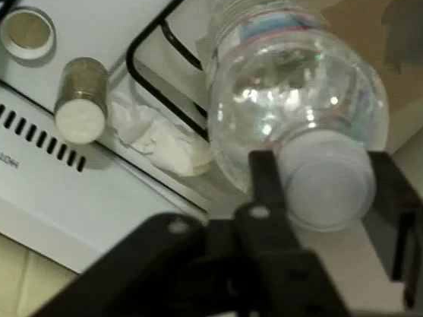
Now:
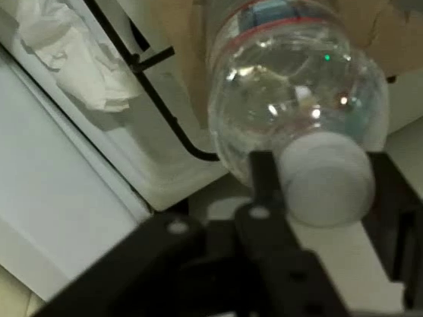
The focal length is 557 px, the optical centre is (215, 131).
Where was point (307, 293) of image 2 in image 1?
on the gripper
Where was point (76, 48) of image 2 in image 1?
[161, 134]
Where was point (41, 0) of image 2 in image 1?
[130, 110]
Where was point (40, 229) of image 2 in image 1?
hidden
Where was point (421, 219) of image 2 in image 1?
on the gripper
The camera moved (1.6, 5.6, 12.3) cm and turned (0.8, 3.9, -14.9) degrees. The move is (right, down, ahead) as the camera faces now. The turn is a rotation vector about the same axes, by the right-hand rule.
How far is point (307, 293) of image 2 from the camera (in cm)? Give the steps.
Same point in image 1: it moves with the camera, so can't triangulate
Estimated depth: about 9.2 cm
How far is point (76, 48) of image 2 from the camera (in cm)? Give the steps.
Same point in image 1: (161, 134)
Lens distortion: small
With the camera's turn undone = (161, 134) rotated by (-0.8, -3.9, 14.9) degrees = (123, 123)
Shift in y = 123 - 48 = 75 px
Pixels from centre = 123 - 131 = -8 px
Depth = (focal length * move down - pixels from centre * move ahead) / shift = (557 * 5.6 - (-8) * 12.3) / 75 = (3119.2 - (-98.4)) / 75 = 3217.6 / 75 = 42.9 cm
